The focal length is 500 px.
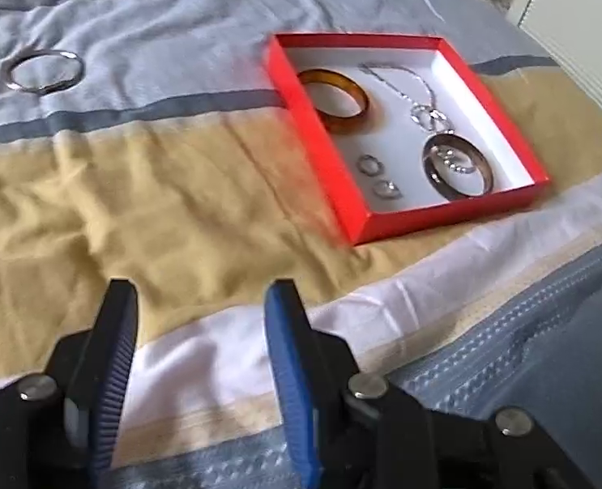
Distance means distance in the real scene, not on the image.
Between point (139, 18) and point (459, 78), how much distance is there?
0.337m

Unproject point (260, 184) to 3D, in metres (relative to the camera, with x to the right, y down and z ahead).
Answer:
(-0.029, -0.042, 0.352)

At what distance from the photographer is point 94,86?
1.203 feet

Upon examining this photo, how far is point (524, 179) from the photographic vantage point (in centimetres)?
43.5

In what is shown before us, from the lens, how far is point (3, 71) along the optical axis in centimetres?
34.8

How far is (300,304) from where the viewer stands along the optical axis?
0.364 ft

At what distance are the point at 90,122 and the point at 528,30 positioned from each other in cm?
135.8

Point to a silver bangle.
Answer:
(45, 70)

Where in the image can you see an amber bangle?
(335, 102)

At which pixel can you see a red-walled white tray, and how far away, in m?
(507, 134), 0.446 m

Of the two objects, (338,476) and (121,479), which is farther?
(121,479)

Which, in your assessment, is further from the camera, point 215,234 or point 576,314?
point 576,314

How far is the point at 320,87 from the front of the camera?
44.9 cm

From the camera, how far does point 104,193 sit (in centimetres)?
30.5

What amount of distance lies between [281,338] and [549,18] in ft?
4.780

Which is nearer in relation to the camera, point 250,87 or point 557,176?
point 250,87

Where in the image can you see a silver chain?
(436, 120)

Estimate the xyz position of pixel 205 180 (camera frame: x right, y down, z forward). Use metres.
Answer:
(-0.066, -0.044, 0.338)

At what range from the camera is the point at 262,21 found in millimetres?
482

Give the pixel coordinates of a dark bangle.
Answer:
(458,167)

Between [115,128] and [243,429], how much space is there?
0.767ft

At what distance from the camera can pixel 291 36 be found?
42.6 centimetres
